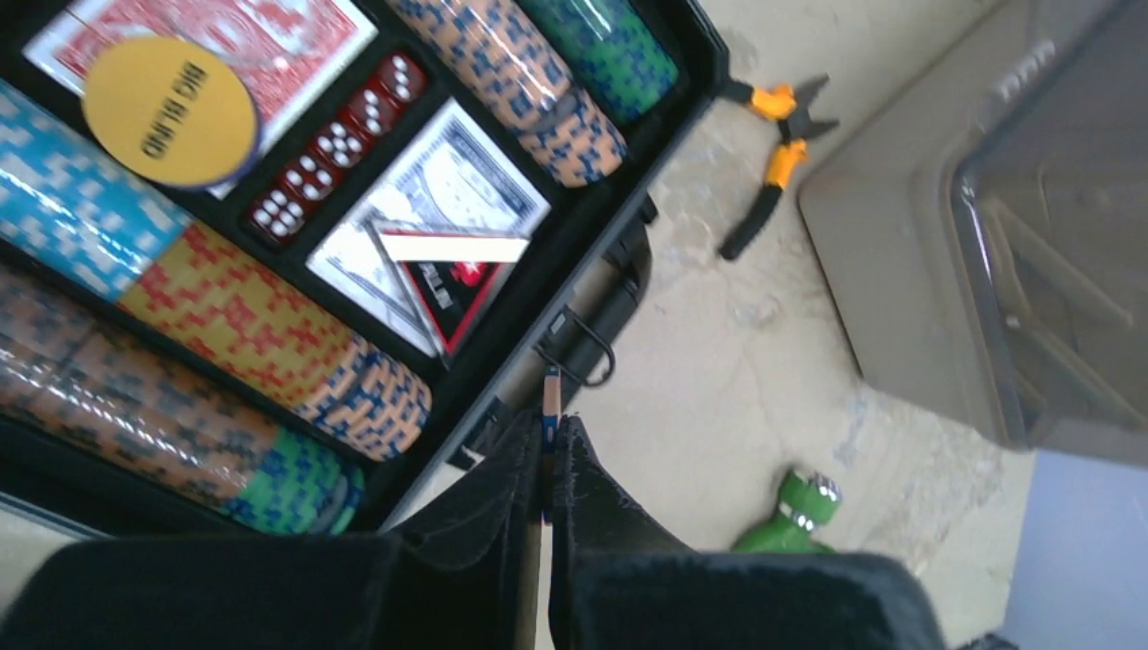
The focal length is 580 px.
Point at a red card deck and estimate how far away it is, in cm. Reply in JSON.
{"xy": [291, 42], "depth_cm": 21.3}
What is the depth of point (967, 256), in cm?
30.9
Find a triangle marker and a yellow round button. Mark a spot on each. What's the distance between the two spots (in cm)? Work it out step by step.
Triangle marker: pixel (454, 278), depth ~ 25.1 cm
Yellow round button: pixel (169, 110), depth ~ 19.4 cm
Offset in the image plane ~ 9.8 cm
Depth offset = 25.1 - 19.4 = 5.7 cm
Distance = sqrt(offset in the image plane**2 + depth offset**2) = sqrt(9.8**2 + 5.7**2) = 11.3 cm
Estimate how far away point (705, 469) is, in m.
0.39
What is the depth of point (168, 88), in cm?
19.3
